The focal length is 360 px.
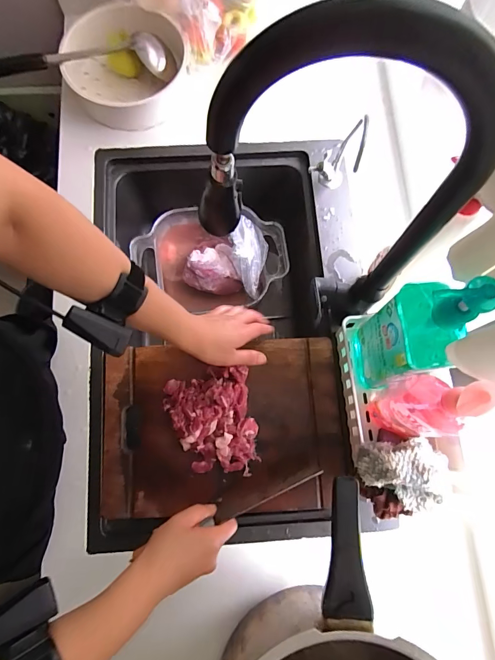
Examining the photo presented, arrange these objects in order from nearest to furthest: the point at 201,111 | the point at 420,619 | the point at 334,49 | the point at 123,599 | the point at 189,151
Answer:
the point at 334,49, the point at 123,599, the point at 420,619, the point at 189,151, the point at 201,111

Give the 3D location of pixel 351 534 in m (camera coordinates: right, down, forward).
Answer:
(0.112, 0.221, 0.377)

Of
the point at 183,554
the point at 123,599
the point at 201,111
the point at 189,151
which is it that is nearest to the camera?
the point at 123,599

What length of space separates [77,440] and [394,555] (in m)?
0.503

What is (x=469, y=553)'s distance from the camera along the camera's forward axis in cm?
48.5

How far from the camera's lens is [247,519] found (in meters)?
0.535

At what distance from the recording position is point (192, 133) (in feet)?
2.712

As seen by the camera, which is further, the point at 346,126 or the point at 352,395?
the point at 346,126

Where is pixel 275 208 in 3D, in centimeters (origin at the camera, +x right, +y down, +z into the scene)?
(5.9, -25.5, 80.6)

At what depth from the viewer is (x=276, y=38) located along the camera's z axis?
227mm

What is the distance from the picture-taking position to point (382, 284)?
47.6cm

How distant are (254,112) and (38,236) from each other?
47.9 cm

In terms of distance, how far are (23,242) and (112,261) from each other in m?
0.081

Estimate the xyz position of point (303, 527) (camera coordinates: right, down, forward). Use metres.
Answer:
(0.084, 0.293, 0.517)

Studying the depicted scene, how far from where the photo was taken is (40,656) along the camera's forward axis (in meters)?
0.285

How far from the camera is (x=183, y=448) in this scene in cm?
53.4

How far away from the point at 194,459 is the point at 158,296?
0.255 m

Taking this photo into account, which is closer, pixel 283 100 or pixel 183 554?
pixel 183 554

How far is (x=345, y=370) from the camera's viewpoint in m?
0.569

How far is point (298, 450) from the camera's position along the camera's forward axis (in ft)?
1.767

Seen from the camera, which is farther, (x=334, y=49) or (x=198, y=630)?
(x=198, y=630)

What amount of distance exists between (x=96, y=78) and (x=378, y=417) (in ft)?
2.661

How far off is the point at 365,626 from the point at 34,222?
499mm
